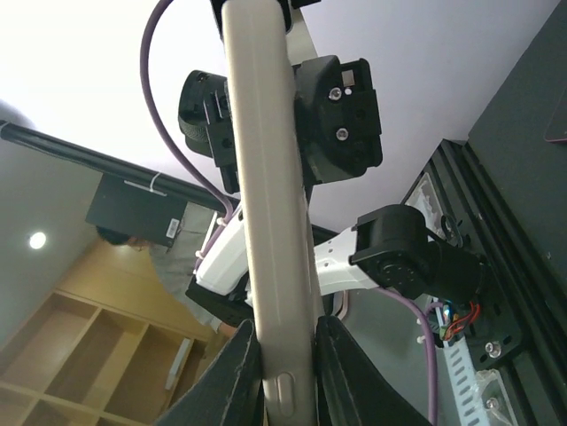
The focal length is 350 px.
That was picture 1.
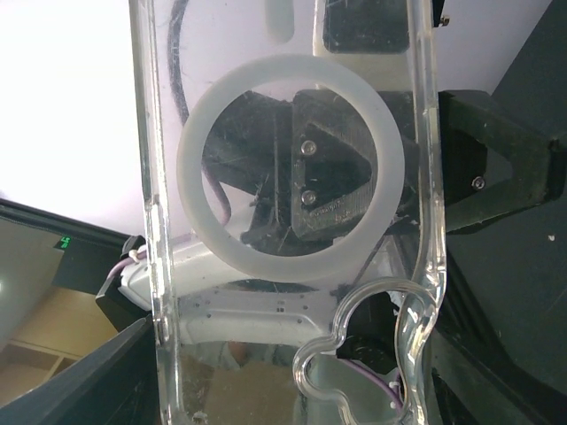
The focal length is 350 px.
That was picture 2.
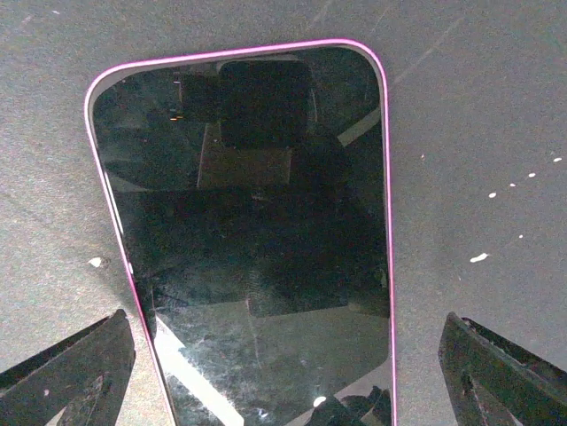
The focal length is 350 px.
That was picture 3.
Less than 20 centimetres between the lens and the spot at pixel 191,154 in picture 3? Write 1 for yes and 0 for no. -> 1
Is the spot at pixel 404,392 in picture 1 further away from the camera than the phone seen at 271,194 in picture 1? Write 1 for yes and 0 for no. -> 1
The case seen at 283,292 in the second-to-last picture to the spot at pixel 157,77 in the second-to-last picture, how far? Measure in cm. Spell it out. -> six centimetres
